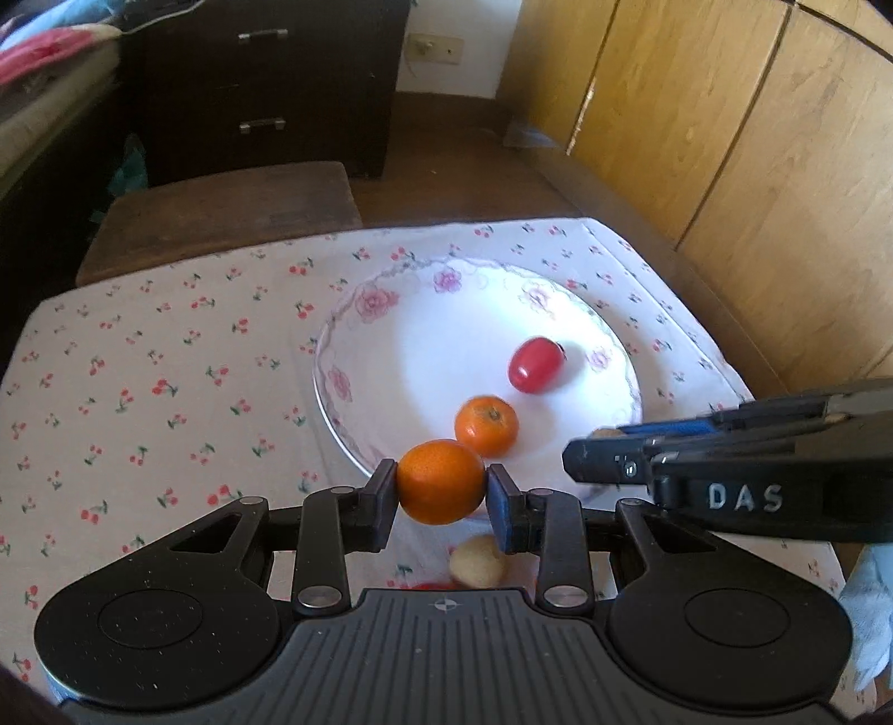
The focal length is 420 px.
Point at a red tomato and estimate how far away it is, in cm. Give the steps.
Location: (536, 366)
Edges: (519, 391), (551, 340)
Span in pixels = sqrt((551 - 519)^2 + (391 - 340)^2) = 60 px
Real span ≈ 3.5 cm
Depth = focal length * real span / span in pixels = 420 * 3.5 / 60 = 24.5 cm
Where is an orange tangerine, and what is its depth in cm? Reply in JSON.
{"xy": [441, 480], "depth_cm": 13.7}
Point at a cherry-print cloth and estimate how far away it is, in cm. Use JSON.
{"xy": [168, 363], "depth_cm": 22.8}
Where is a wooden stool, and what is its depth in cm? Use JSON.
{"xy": [224, 212], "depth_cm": 33.3}
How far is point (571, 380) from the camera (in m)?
0.259
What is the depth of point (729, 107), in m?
0.496
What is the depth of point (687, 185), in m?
0.647
